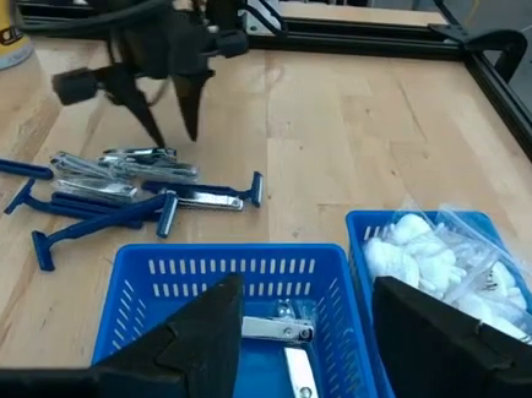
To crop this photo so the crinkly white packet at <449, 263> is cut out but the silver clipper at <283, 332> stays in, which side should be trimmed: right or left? right
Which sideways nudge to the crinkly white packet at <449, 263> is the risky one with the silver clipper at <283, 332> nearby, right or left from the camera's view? left
